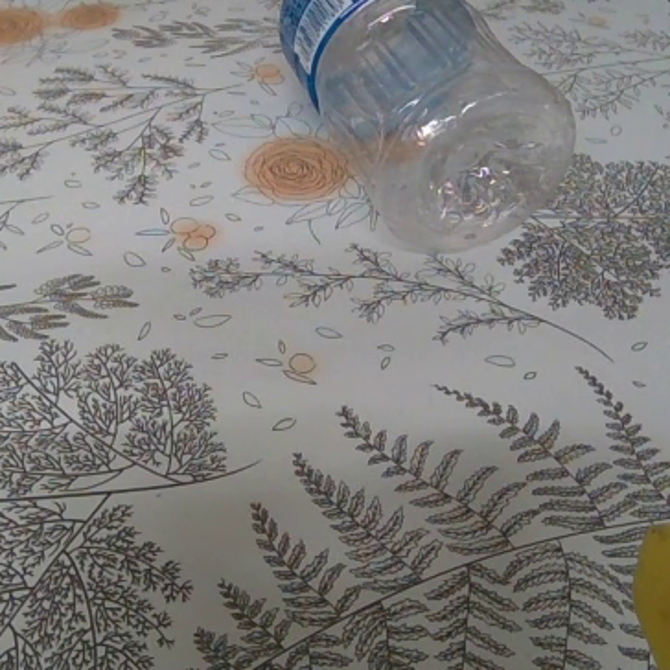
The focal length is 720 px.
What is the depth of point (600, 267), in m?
0.239
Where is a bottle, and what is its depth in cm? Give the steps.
Position in the image: (457, 138)
Opposite edges: (332, 135), (490, 33)
Apparent size = sqrt((490 - 332)^2 + (135 - 33)^2) = 188 px
Real size ≈ 6.1 cm
Distance = focal length * real size / apparent size = 720 * 6.1 / 188 = 23.4 cm
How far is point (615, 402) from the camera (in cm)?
20.3
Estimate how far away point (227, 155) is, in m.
0.281
